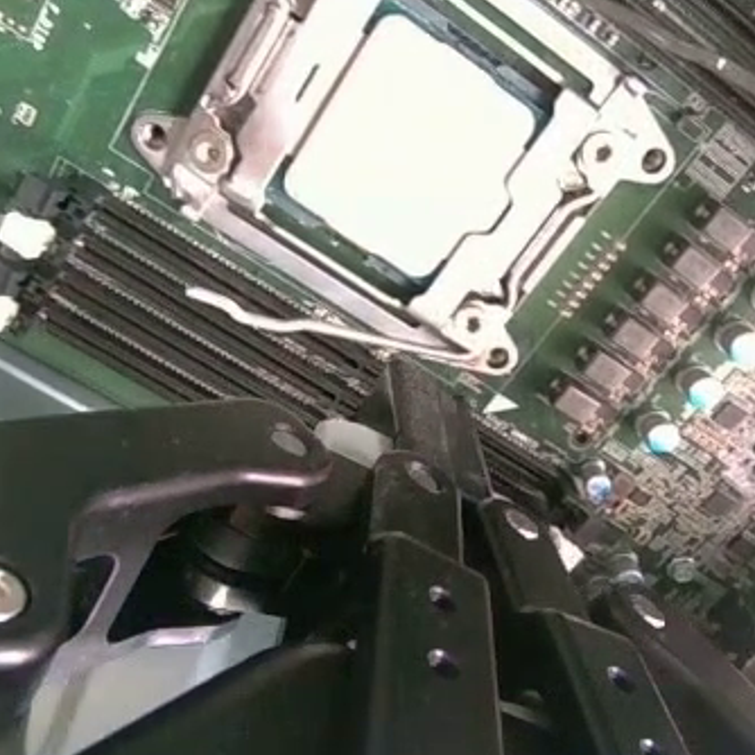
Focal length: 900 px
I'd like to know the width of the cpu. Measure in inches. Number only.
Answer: 1.8
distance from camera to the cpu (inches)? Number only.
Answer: 7.5
